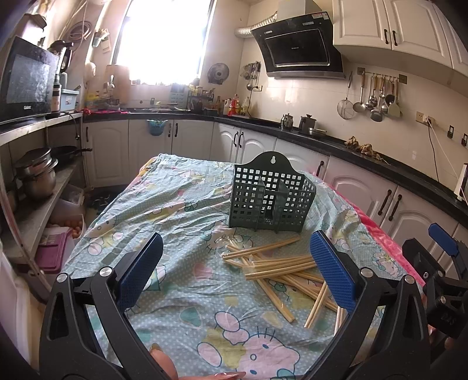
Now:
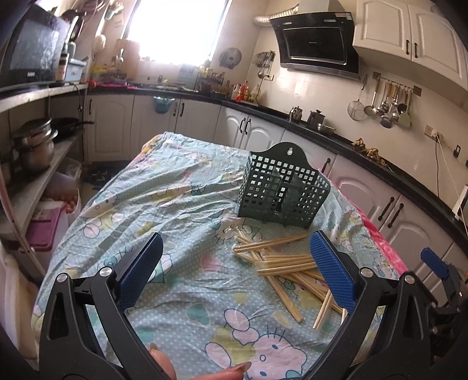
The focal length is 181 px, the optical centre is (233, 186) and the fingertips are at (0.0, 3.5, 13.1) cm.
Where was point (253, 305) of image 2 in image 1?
[243, 308]
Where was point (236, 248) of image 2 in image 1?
[225, 256]
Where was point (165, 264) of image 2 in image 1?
[160, 274]
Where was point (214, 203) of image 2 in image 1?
[206, 216]
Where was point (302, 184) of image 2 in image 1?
[288, 190]
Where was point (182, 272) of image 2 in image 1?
[176, 280]
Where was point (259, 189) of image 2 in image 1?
[247, 199]
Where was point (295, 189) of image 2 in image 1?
[281, 196]
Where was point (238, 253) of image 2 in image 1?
[227, 260]
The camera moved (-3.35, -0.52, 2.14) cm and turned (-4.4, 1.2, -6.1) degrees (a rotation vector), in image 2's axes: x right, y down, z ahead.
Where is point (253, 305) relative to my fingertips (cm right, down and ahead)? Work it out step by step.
Match in image 1: (243, 308)
Lens distortion: too large to triangulate
Depth: about 19.4 cm
Right of the camera: about 2.6 cm
Down from the camera: about 15.4 cm
From the fingertips = (right, down, depth) - fingertips = (2.6, 15.4, 19.4) - (0.0, 3.5, 13.1) = (2.6, 11.9, 6.3) cm
If I closed now, would that point be between the fingertips? no
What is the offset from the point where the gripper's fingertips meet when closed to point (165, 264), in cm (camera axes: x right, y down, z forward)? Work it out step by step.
Match in image 1: (160, 274)
Lens distortion: too large to triangulate
Depth: about 21.3 cm
Right of the camera: about -9.2 cm
Down from the camera: about 10.5 cm
From the fingertips = (right, down, depth) - fingertips = (-9.2, 10.5, 21.3) - (0.0, 3.5, 13.1) = (-9.2, 7.0, 8.2) cm
If I closed now, would that point be between the fingertips? no
